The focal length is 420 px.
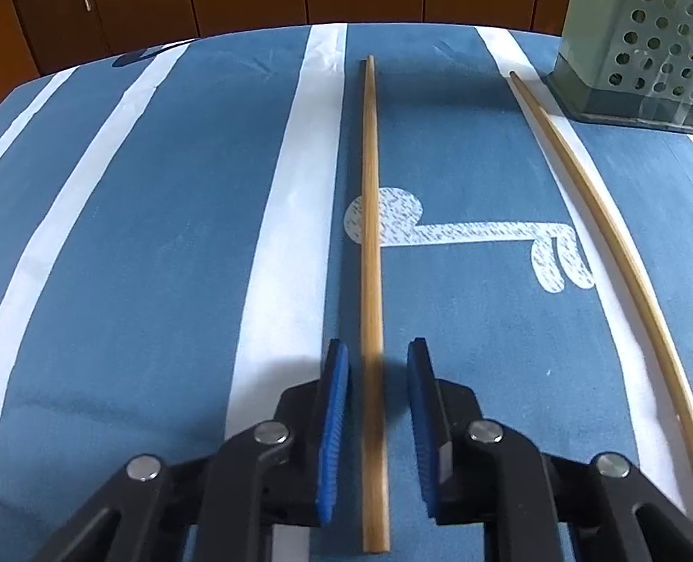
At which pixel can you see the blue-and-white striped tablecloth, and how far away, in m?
(108, 252), 0.163 m

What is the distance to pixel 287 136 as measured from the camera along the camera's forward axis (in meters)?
0.20

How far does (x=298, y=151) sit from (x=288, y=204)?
0.119 feet

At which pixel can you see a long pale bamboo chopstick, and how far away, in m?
(371,245), 0.153 m

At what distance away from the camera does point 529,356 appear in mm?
126

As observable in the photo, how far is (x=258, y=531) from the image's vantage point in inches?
2.20

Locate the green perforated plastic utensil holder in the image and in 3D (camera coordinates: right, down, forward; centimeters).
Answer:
[663, 41], at (17.2, -12.9, 15.1)

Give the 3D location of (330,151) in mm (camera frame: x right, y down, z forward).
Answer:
(-8, -61, 191)

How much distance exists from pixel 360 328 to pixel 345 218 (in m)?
0.05

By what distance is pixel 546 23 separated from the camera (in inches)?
42.73

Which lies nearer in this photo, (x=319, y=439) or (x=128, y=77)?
(x=319, y=439)

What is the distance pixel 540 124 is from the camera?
0.20m

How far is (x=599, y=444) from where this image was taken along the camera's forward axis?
10.6 cm

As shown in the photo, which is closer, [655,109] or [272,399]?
[272,399]

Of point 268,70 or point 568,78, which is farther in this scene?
point 268,70

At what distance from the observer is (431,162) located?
0.18 m

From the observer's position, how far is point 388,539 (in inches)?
3.78

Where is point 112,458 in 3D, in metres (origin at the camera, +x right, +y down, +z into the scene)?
(-0.077, 0.059, 0.113)

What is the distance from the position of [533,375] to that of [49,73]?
6.131 feet
